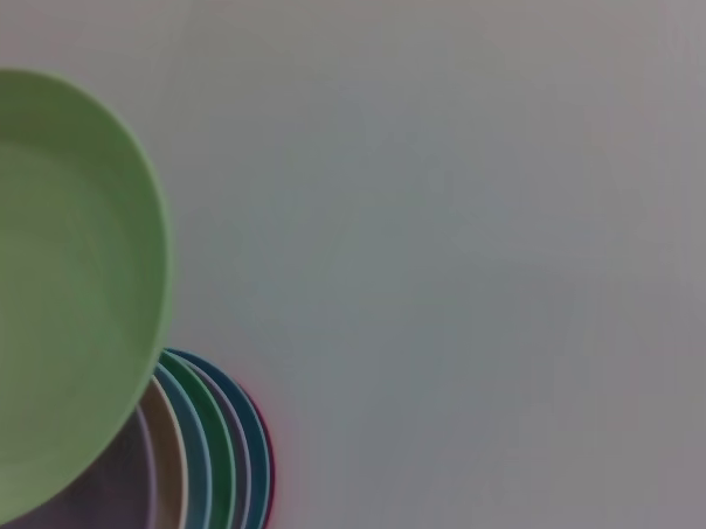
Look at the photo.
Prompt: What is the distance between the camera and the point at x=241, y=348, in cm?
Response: The camera is 55.6 cm from the point at x=241, y=348.

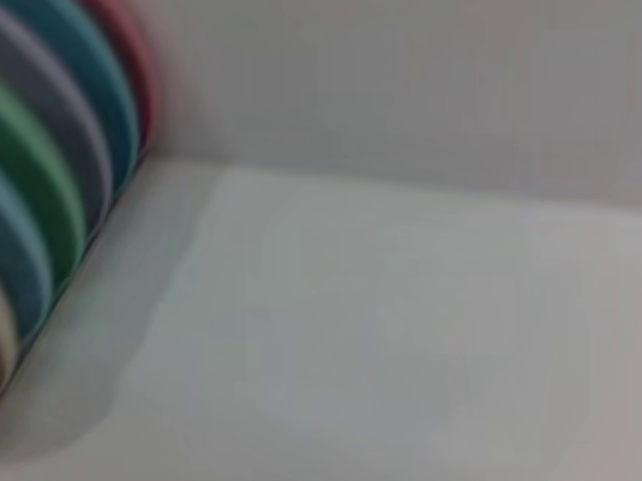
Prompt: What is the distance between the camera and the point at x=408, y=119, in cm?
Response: The camera is 38.4 cm from the point at x=408, y=119.

